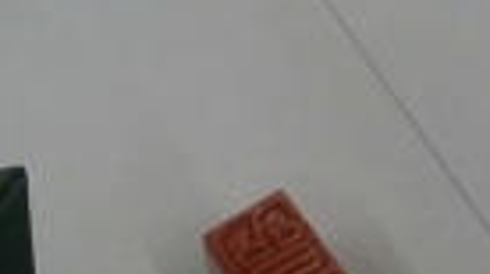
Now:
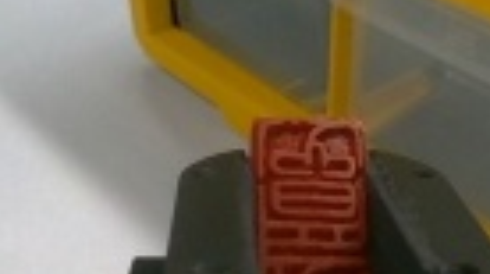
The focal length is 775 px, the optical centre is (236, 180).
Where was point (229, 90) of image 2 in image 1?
out of view
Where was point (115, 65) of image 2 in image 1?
out of view
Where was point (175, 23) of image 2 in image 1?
out of view
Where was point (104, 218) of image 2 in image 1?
out of view
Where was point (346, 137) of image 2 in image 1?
moved
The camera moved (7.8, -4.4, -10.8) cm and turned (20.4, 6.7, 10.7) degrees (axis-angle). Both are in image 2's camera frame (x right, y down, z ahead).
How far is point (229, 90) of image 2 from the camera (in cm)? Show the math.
Same point in image 1: out of view, so can't triangulate
Depth ≈ 35.7 cm
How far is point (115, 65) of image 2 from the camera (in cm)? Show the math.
Same point in image 1: out of view, so can't triangulate
Depth ≈ 41.9 cm
